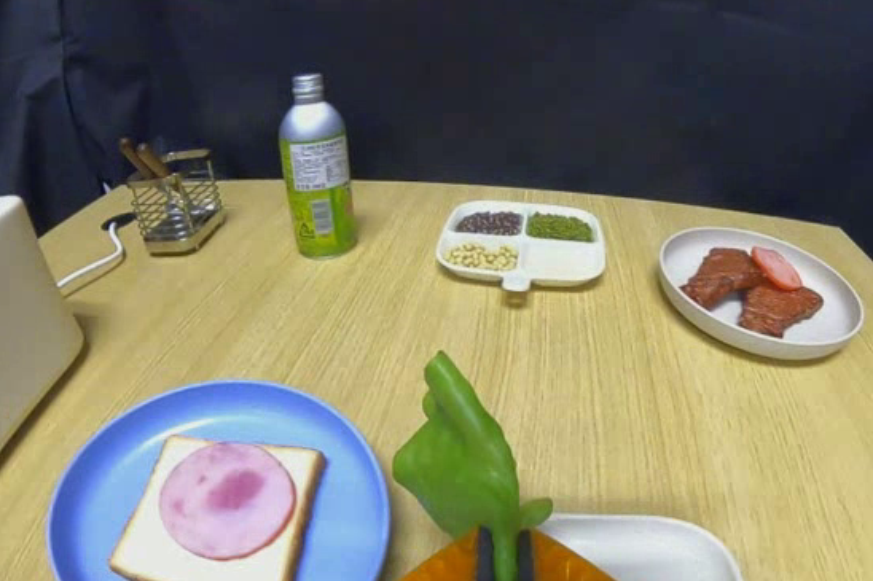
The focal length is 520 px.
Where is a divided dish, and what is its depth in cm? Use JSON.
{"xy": [526, 244], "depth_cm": 49.6}
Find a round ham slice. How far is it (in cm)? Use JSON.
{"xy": [227, 500], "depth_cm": 22.7}
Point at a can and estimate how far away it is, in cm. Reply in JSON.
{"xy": [316, 169], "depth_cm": 43.2}
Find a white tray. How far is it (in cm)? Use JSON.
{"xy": [693, 575], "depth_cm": 22.5}
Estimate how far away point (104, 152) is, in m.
0.783
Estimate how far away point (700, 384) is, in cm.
36.2
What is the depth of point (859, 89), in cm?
53.6
